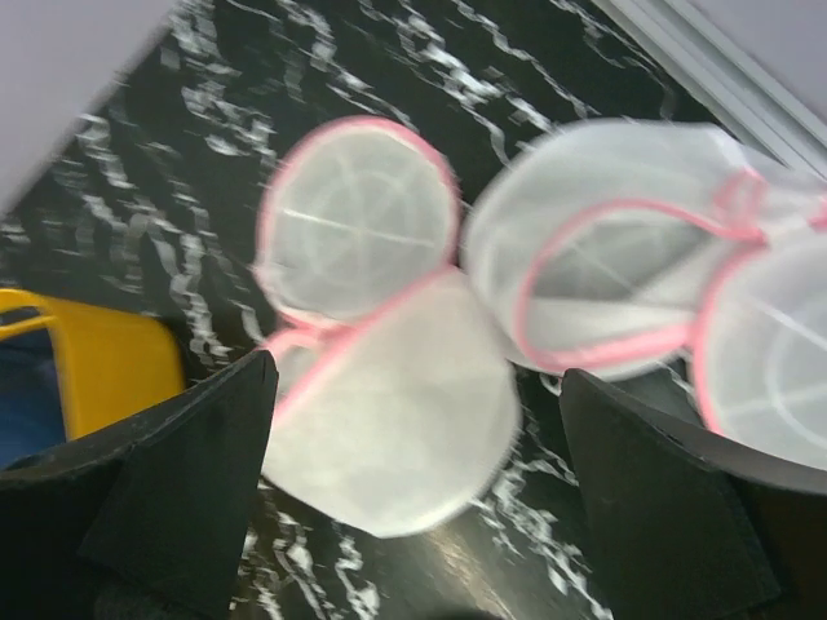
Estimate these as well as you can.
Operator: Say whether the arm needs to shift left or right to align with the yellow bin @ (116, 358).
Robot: left
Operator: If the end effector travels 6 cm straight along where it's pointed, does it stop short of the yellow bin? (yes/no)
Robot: Yes.
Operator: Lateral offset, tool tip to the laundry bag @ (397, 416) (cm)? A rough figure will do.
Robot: left: 1
